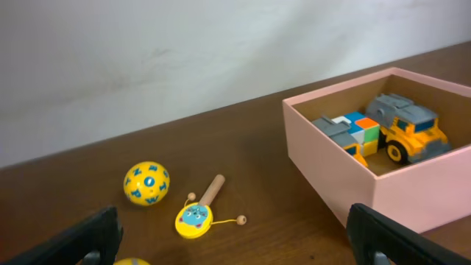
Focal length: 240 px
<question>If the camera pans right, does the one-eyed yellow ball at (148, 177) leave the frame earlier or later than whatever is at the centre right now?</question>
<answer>Earlier.</answer>
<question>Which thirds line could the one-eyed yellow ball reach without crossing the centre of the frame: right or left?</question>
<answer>Left.</answer>
